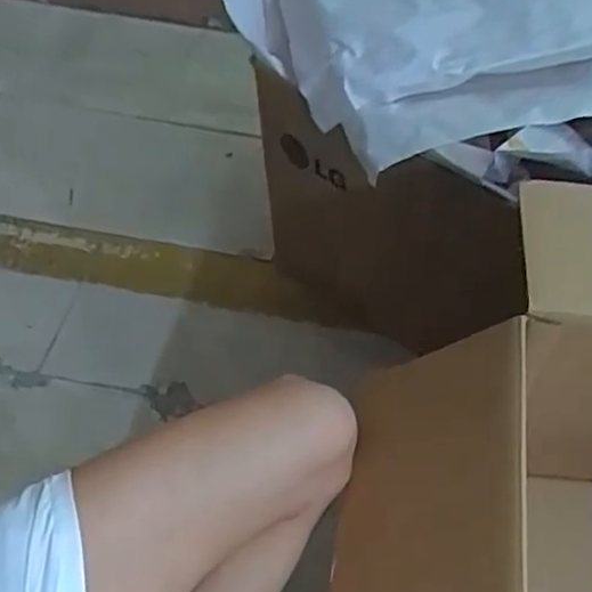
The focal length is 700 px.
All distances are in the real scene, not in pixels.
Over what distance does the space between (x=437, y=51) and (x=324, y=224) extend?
29.4 cm

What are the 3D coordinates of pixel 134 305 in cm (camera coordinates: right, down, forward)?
(-26.7, 2.1, 121.2)

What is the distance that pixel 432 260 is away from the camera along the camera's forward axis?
0.968 m

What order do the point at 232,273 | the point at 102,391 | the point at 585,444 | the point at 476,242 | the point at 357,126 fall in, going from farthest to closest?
the point at 232,273, the point at 102,391, the point at 476,242, the point at 357,126, the point at 585,444

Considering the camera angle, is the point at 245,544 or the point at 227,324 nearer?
the point at 245,544

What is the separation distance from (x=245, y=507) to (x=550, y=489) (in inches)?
15.82

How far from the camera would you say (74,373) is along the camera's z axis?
45.16 inches

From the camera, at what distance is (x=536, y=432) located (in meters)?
0.658

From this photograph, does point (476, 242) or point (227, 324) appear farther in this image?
point (227, 324)

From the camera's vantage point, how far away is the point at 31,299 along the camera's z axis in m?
1.246

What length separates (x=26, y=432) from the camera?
43.11 inches

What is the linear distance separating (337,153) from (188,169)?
2.155 feet

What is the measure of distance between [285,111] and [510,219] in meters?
0.322

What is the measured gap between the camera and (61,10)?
66.80 inches

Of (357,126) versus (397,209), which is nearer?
(357,126)

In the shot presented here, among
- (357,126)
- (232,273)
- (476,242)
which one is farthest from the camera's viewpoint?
(232,273)

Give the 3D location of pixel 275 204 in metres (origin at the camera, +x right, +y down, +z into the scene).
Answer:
(-0.028, -0.135, 1.117)

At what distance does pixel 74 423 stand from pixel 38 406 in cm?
7.0

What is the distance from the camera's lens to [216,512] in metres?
0.511

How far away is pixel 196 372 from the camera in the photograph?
3.657 feet

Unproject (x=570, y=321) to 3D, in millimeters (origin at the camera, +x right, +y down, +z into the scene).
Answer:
(218, 20, 538)

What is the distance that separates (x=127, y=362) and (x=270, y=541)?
656mm

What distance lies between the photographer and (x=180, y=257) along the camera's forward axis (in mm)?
1283
